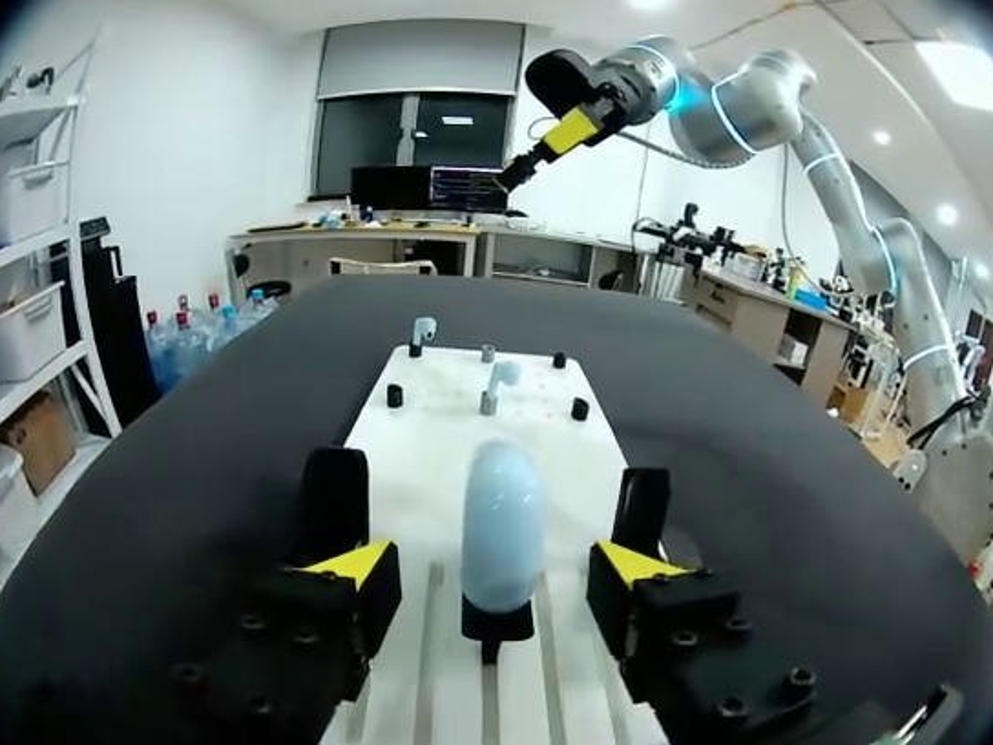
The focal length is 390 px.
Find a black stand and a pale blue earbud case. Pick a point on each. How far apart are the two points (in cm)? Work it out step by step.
Black stand: at (499, 623), depth ≈ 9.6 cm
Pale blue earbud case: at (502, 512), depth ≈ 9.7 cm
Gap in the image plane ≈ 3.4 cm
Depth gap = 9.7 − 9.6 = 0.1 cm
Total distance = √(gap in the image plane² + depth gap²) = √(3.4² + 0.1²) = 3.4 cm
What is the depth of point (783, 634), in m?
0.110
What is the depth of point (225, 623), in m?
0.101
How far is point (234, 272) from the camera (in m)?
1.952
